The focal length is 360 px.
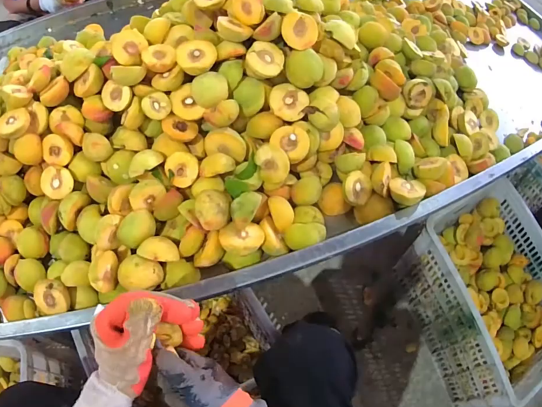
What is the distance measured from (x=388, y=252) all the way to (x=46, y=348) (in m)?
0.999

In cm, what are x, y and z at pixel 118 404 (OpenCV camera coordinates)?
(-14.9, 22.2, 32.1)

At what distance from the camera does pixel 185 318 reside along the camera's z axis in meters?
0.357

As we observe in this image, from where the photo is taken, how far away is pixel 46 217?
0.527m

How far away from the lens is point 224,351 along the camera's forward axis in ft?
2.579

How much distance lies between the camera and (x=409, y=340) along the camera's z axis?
90.4 centimetres

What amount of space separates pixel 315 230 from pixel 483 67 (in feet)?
2.779

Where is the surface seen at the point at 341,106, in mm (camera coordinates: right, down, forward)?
(126, -162, 602)

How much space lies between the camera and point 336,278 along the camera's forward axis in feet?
3.266

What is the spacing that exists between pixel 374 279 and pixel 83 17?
1218 mm

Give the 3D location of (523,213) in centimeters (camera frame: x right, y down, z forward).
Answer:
(70.0, 4.7, 81.1)

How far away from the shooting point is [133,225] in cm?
52.3

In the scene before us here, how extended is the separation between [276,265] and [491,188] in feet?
2.394

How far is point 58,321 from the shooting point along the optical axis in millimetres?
462

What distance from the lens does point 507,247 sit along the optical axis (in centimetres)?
84.4

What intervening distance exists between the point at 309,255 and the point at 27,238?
1.568 ft

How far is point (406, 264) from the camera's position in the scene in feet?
2.949
